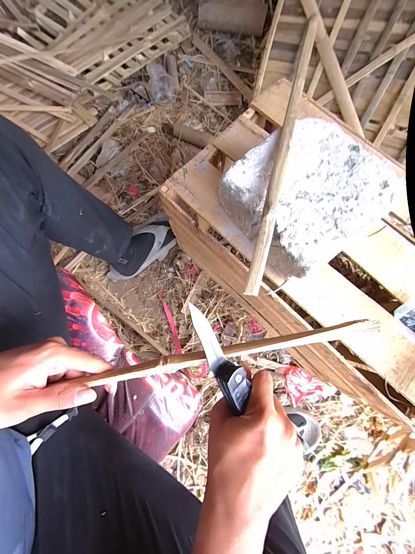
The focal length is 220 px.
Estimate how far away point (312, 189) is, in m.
0.299
